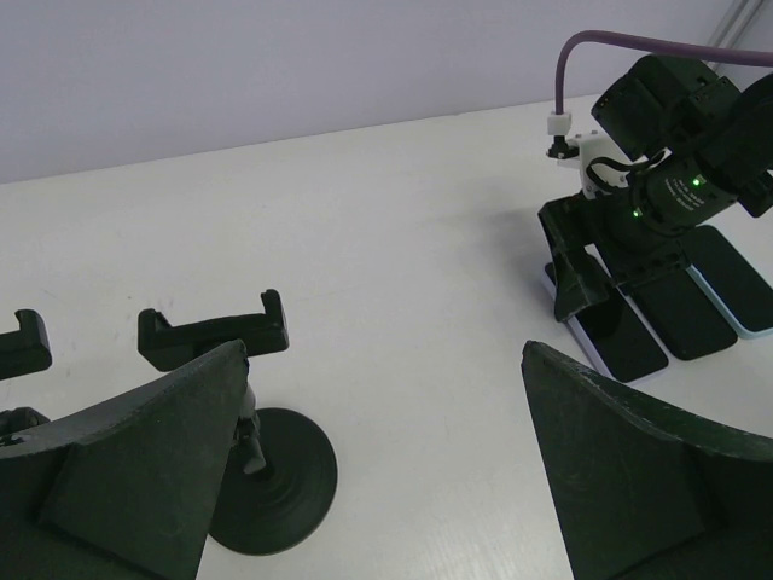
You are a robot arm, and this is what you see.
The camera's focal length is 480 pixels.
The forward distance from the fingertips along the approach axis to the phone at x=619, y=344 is 179 mm.
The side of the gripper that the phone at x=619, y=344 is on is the right.
